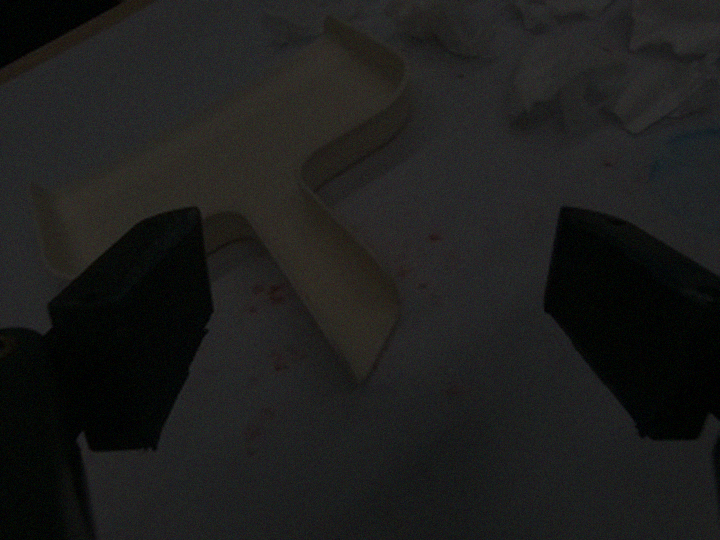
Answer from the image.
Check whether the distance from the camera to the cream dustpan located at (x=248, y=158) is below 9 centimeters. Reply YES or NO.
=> NO
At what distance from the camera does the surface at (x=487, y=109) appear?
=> The camera is 21 centimeters from the surface at (x=487, y=109).
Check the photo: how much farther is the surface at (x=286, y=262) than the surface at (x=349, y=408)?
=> 4 centimeters farther.
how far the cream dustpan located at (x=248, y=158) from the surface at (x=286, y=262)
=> Just about 7 centimeters.
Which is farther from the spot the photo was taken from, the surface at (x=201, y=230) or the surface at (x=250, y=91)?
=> The surface at (x=250, y=91).
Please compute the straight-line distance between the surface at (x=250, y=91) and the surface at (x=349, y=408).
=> The distance is about 19 centimeters.
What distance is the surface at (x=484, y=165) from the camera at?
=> I'd estimate 19 centimeters.
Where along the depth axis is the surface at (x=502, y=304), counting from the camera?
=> It's about 15 centimeters away.
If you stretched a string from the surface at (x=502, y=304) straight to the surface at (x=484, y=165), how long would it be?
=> roughly 6 centimeters
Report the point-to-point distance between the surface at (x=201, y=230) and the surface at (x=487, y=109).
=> It comes to 15 centimeters.
